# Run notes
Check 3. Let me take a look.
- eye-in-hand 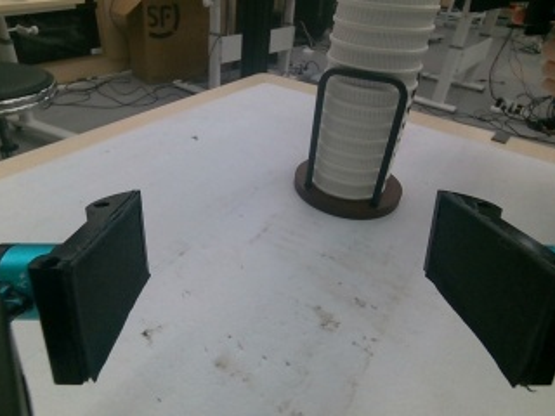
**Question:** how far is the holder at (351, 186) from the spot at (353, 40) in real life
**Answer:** Around 12.3 cm

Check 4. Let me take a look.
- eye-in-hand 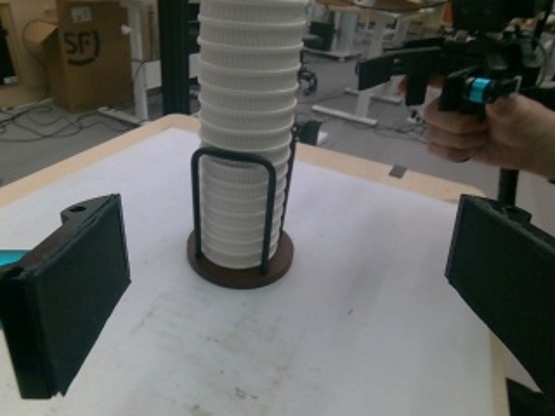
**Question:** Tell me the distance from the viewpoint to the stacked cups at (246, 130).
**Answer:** Around 28.0 cm

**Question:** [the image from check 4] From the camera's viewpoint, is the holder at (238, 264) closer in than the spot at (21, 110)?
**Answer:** Yep

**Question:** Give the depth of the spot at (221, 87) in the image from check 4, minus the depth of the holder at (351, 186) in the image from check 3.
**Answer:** -8.1 cm

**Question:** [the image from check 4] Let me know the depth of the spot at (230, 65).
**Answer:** Around 25.9 cm

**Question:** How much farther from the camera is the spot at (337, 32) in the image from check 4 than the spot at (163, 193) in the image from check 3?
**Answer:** 413.1 cm

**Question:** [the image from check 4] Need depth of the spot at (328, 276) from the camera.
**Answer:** Around 37.4 cm

